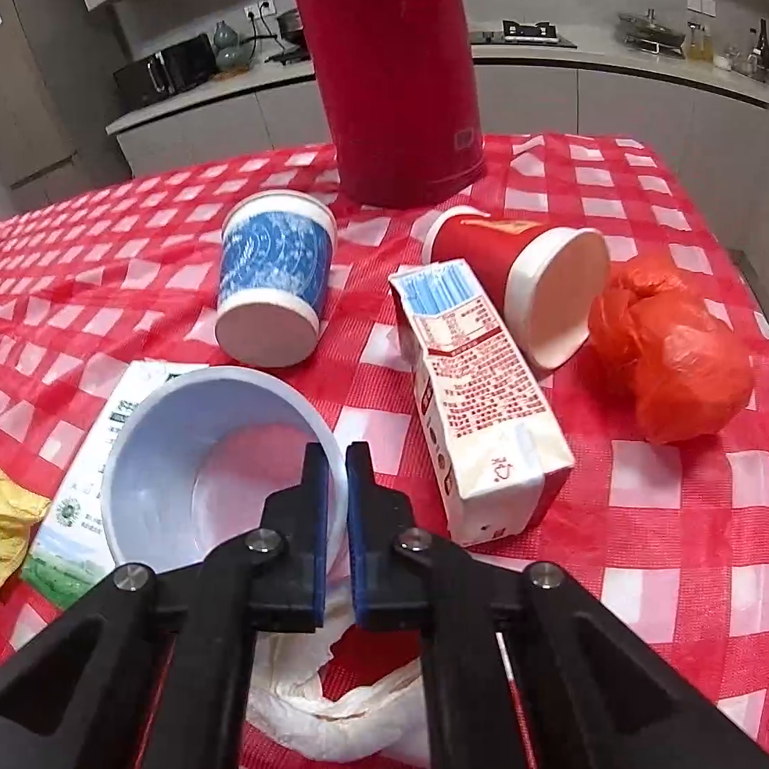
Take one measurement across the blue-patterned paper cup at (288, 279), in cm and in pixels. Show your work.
Physical size ≈ 5.8 cm
Endpoints: (219, 274), (328, 283)
Size in the image = sqrt((328 - 219)^2 + (283 - 274)^2) = 109 px
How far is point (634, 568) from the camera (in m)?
0.11
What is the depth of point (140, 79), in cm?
164.2
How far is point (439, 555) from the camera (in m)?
0.07
